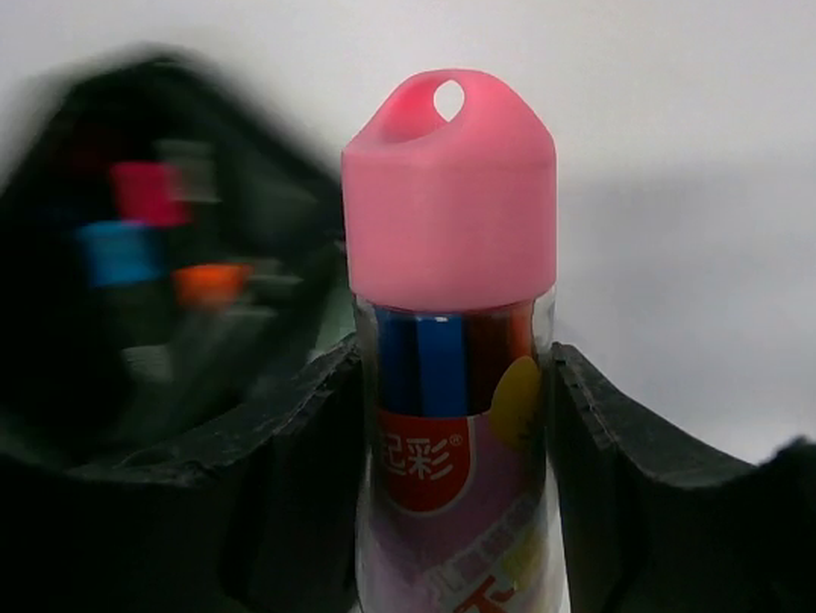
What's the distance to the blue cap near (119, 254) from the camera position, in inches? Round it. The depth of the blue cap near (119, 254) is 12 inches.
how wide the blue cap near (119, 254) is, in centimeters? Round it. To grasp the blue cap near (119, 254), the gripper must open about 3 centimeters.
